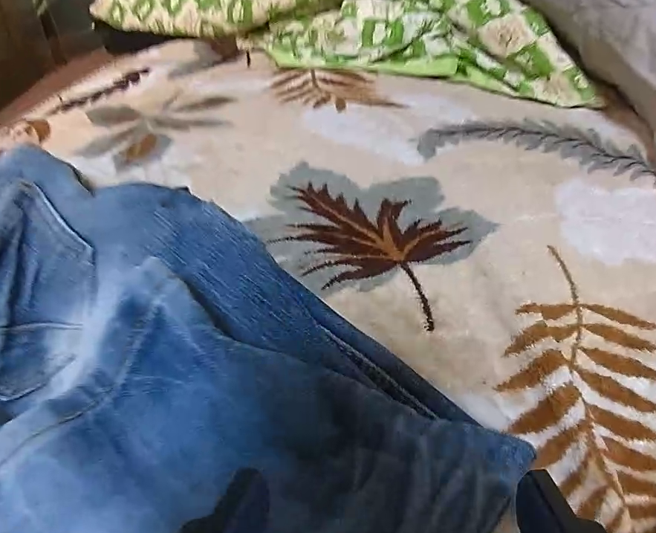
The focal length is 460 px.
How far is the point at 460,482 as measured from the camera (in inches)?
5.62

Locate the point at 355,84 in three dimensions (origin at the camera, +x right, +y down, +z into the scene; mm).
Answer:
(21, -170, 400)

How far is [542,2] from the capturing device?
13.35 inches

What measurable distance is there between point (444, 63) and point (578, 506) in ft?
1.282

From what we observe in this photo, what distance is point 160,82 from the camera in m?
0.465

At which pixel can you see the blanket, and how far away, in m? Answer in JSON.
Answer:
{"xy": [603, 290], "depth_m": 0.224}

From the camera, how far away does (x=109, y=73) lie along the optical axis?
539mm

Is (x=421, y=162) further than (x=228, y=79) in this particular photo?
No

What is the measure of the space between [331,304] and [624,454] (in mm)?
164

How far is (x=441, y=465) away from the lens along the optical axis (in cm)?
14.7

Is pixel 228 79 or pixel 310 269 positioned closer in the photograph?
pixel 310 269

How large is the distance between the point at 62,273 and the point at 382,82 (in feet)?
1.021

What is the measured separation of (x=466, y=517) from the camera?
134 mm

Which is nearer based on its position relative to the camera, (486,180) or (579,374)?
(579,374)

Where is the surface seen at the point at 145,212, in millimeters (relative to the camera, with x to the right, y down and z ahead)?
(-105, -34, 249)

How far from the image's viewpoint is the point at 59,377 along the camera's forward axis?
195mm

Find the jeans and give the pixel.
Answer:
[143, 395]

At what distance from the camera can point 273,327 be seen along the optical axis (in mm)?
201

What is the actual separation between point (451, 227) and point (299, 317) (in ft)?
0.374
